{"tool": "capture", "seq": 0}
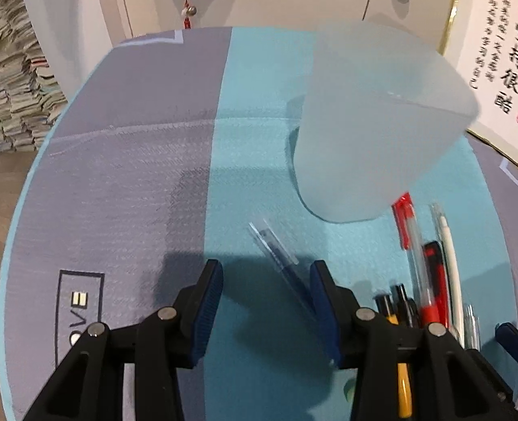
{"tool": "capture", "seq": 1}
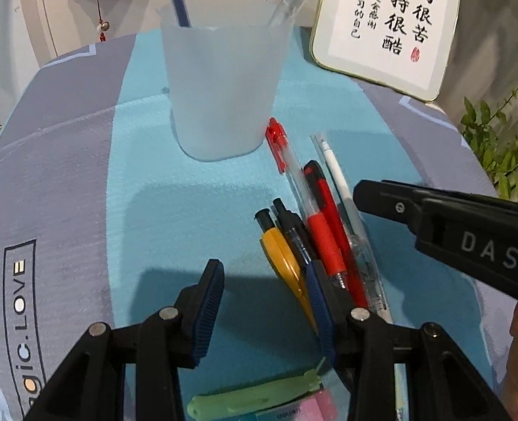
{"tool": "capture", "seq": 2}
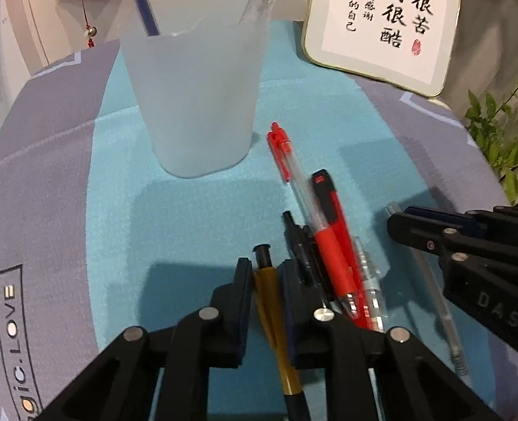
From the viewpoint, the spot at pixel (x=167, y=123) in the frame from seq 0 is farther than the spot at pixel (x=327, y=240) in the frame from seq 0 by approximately 4 centimeters.
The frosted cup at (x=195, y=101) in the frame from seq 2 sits 10 centimeters from the camera.
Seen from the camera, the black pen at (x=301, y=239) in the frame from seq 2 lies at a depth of 13 centimeters.
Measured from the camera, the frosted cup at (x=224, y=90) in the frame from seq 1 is 12 centimeters away.
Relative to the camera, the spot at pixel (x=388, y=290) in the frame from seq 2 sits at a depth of 13 centimeters.
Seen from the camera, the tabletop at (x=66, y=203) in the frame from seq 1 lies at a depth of 13 centimeters.
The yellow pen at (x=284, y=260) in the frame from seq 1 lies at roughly 13 centimeters from the camera.
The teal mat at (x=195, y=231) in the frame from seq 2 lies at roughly 14 centimeters from the camera.
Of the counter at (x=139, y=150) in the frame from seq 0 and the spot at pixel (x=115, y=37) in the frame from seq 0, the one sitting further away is the spot at pixel (x=115, y=37) in the frame from seq 0.
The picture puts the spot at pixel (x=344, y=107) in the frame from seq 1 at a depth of 22 centimeters.
